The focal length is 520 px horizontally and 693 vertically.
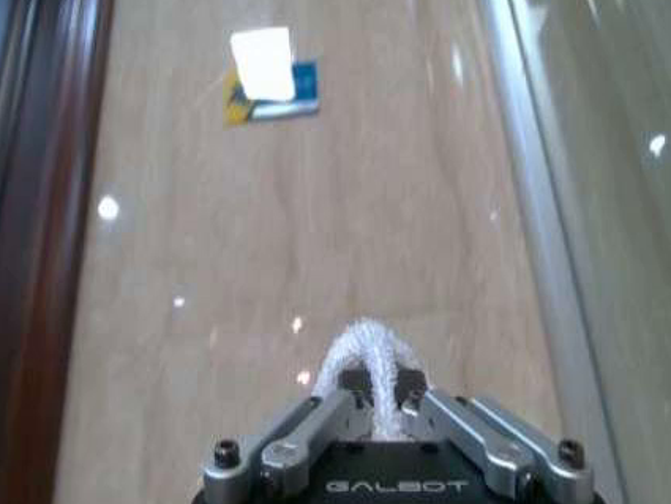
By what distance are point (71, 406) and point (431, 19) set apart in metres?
0.54

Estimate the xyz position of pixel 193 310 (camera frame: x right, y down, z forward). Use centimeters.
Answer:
(-15.1, 4.6, 55.8)

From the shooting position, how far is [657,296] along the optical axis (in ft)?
1.76

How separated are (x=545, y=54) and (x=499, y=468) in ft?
1.85

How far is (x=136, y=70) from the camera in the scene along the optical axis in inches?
26.14

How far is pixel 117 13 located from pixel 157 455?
445 millimetres

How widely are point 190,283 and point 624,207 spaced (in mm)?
487

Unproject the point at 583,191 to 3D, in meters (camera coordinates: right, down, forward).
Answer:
(0.275, -0.050, 0.554)

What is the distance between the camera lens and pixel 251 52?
655 millimetres

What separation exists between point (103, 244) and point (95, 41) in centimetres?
21.3

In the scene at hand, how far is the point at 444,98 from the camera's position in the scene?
2.027 ft

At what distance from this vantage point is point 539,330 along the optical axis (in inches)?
20.65

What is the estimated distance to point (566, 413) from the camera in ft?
1.65

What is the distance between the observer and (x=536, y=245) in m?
0.55

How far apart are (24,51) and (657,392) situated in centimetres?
91.2

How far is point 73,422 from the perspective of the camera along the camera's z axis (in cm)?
53.1

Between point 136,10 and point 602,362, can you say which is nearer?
point 602,362

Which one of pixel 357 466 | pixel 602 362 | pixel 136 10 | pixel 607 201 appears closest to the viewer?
pixel 357 466

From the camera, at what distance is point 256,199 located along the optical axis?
0.59m

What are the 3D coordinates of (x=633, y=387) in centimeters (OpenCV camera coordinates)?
(29.5, 10.0, 49.9)

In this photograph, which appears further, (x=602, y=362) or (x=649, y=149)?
(x=649, y=149)

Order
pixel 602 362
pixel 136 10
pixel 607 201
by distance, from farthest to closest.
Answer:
pixel 136 10
pixel 607 201
pixel 602 362

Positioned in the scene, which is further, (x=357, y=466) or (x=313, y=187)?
(x=313, y=187)
